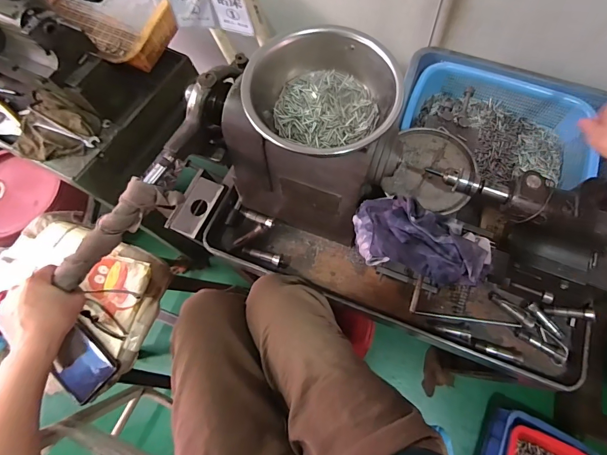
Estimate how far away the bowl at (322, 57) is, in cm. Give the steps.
Edge pixels: (241, 91), (403, 91)
Actual size ≈ 19.5 cm
Apparent size = 403 − 241 = 162 px
Focal length ≈ 360 px
Distance from the camera = focal length × actual size / apparent size = 360 × 19.5 / 162 = 43.3 cm
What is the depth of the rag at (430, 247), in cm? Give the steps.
Edge pixels: (353, 219), (491, 262)
Actual size ≈ 18.6 cm
Apparent size = √((491 − 353)² + (262 − 219)²) = 145 px
Distance from the camera = focal length × actual size / apparent size = 360 × 18.6 / 145 = 46.2 cm
